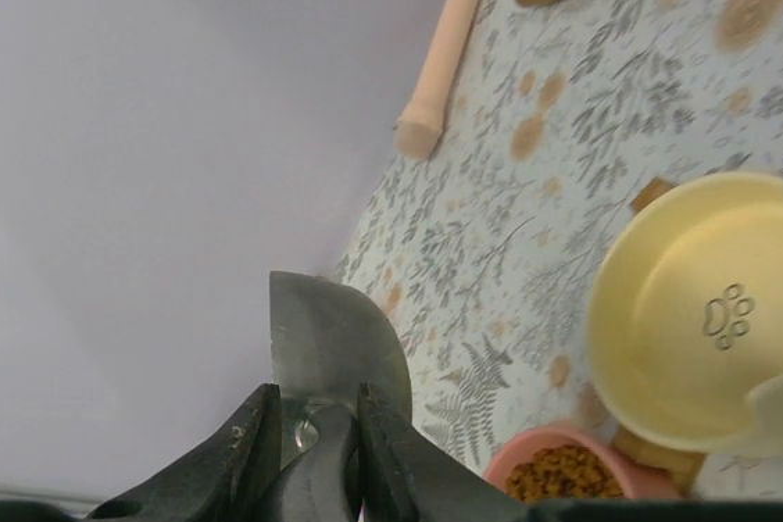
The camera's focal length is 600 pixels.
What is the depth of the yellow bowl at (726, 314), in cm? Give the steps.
True size ≈ 12.2 cm
Edges: (745, 172), (745, 453)
Apparent size = 453 - 172 = 281 px
Depth = focal length · true size / apparent size = 600 · 12.2 / 281 = 26.0 cm
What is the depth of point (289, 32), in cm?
66.1
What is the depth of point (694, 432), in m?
0.270
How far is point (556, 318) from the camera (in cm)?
42.8
